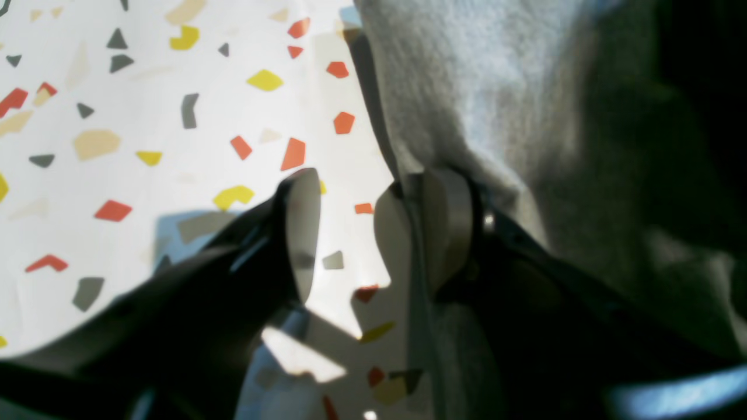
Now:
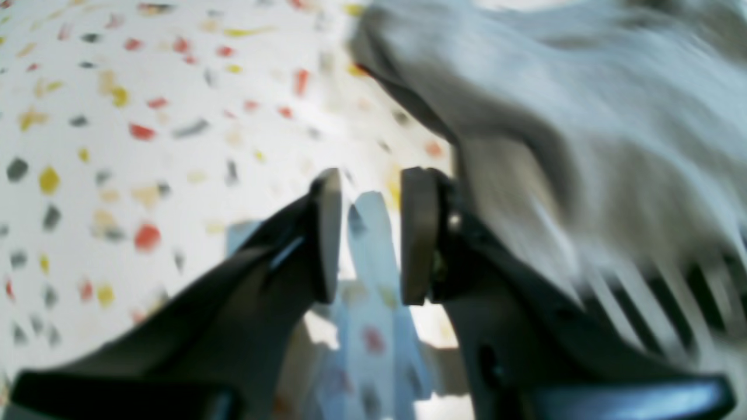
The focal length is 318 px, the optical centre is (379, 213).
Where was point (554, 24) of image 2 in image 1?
out of view
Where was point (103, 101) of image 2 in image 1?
out of view
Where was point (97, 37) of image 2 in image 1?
out of view
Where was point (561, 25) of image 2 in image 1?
out of view
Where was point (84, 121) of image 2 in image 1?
out of view
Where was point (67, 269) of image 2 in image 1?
out of view
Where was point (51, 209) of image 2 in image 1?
out of view
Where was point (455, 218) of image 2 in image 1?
on the gripper
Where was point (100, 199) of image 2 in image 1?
out of view
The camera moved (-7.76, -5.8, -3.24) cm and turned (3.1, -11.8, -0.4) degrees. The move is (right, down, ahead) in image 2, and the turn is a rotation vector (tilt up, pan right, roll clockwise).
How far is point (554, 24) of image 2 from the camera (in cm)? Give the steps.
Same point in image 1: out of view, so can't triangulate
Estimated depth ≈ 18.0 cm
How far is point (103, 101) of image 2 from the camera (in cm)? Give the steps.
Same point in image 1: out of view, so can't triangulate
Estimated depth ≈ 16.4 cm
